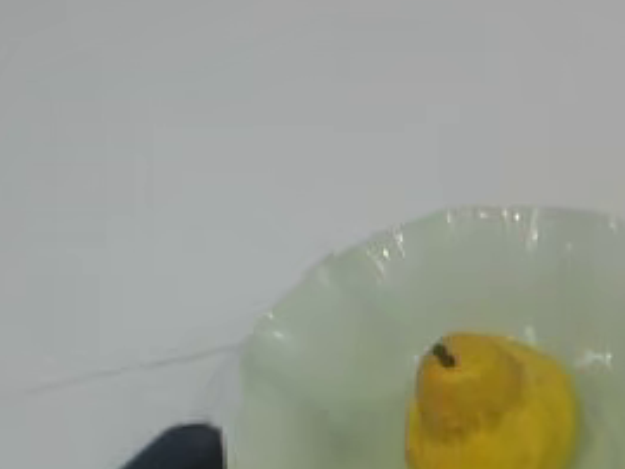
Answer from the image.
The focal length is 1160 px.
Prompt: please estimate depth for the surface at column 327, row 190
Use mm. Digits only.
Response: 653

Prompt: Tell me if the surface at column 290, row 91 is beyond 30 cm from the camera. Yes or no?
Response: yes

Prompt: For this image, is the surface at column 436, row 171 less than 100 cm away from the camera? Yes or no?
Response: yes

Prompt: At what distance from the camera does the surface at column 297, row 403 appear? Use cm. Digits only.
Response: 49.0

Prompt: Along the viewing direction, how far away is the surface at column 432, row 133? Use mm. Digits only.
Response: 675

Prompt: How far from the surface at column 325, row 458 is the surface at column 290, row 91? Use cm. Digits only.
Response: 30.6

